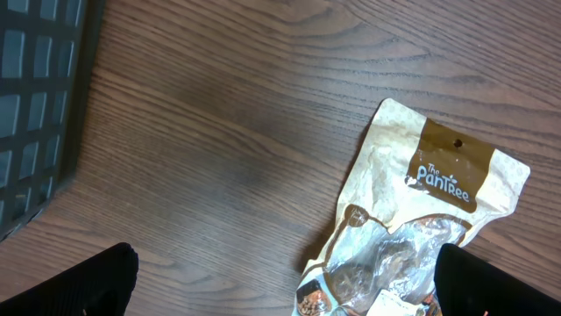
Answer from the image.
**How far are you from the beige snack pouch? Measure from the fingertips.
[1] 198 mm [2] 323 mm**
[1] 198 mm

